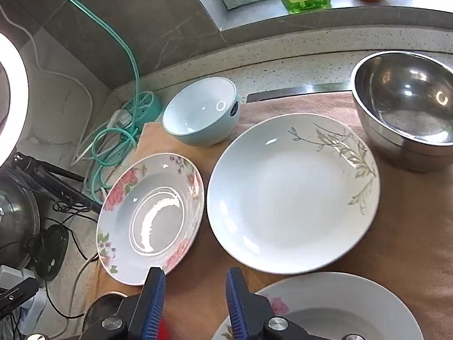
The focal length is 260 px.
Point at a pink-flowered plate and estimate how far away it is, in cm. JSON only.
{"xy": [152, 210], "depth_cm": 35.5}
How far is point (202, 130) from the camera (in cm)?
29.5
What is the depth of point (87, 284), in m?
0.423
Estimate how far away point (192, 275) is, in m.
0.286
